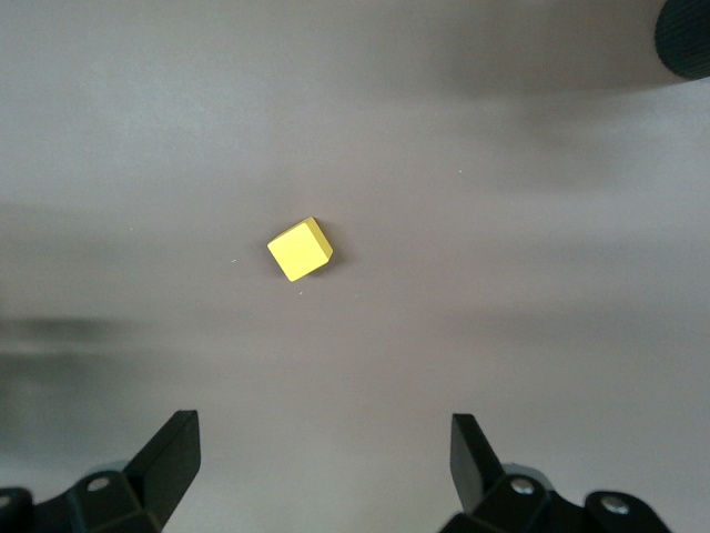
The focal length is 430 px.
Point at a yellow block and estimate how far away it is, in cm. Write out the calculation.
Location: (302, 249)
Edges: (289, 230), (313, 270)
Apparent span = √((313 - 289)² + (270 - 230)²) = 47 px
True span ≈ 4.9 cm
Depth = focal length × true span / apparent span = 430 × 4.9 / 47 = 44.8 cm
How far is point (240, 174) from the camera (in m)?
0.49
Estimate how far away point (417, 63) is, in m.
0.45
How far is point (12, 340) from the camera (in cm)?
56.6
